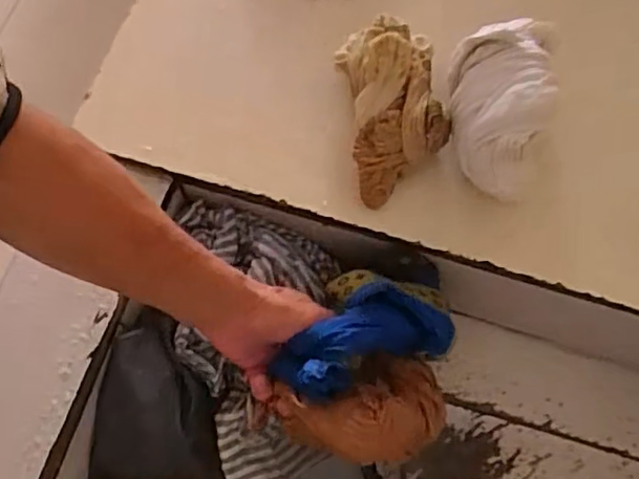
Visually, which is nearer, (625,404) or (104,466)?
(104,466)

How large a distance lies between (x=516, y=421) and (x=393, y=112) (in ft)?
1.019

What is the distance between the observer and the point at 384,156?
1.609ft

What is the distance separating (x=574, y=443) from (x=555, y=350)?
84mm

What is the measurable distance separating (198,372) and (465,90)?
0.984ft

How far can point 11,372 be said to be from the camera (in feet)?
1.521

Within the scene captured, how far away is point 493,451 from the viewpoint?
0.580m

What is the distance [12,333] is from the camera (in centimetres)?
46.9

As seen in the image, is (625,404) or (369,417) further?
(625,404)

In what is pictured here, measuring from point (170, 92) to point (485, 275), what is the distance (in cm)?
32.4

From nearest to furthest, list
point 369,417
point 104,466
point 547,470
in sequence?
point 369,417
point 104,466
point 547,470

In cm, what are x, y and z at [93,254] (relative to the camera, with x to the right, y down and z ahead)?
(-13.5, 0.9, 37.9)

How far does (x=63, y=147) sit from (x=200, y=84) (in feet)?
0.866

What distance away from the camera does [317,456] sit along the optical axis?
0.546 metres

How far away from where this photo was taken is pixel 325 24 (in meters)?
0.578

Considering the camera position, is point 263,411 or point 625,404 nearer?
point 263,411

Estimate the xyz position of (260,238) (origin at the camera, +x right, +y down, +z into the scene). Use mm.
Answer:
(-49, -1, 528)

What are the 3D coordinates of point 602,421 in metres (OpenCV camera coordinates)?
(0.257, 0.166, 0.587)

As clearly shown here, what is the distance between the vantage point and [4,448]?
45.0 centimetres

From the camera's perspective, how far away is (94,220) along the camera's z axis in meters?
0.369

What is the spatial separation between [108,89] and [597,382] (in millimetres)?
524

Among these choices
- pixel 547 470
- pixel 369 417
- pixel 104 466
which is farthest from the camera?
pixel 547 470

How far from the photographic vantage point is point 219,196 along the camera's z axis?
1.783 ft
